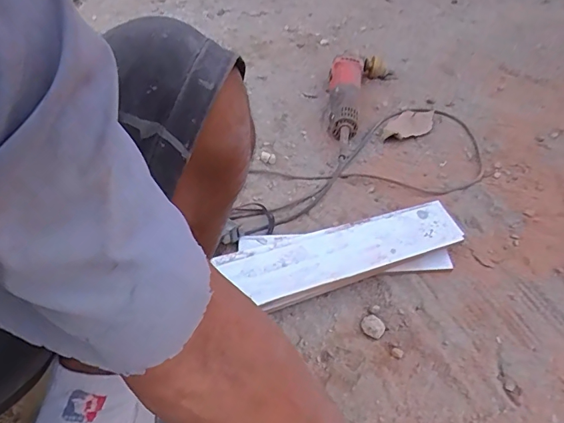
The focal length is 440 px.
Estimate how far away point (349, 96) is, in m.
0.851
